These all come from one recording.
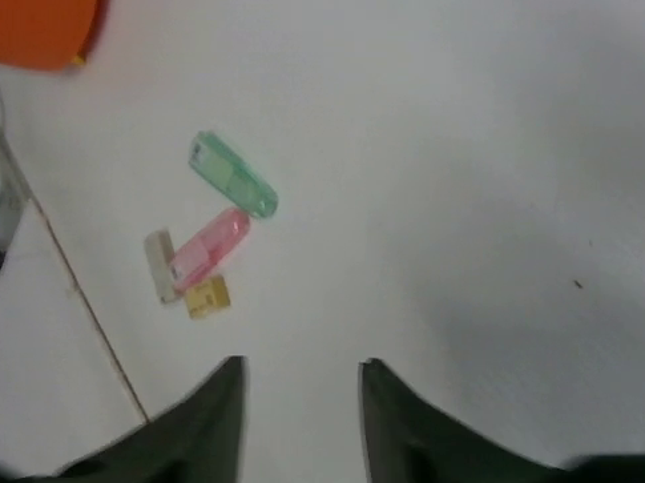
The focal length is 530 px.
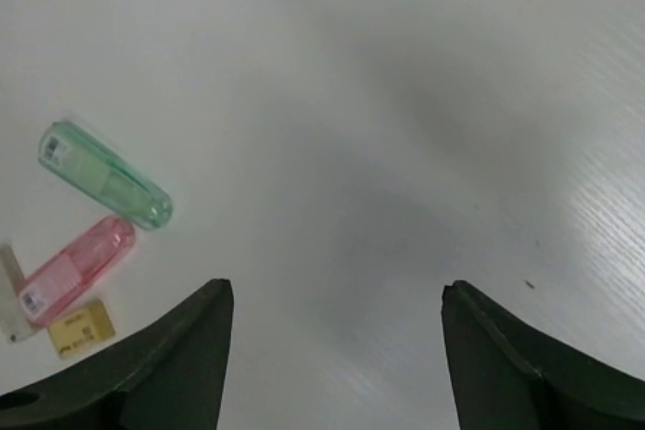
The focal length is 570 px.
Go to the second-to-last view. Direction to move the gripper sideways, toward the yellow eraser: left.
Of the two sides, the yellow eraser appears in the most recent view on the left.
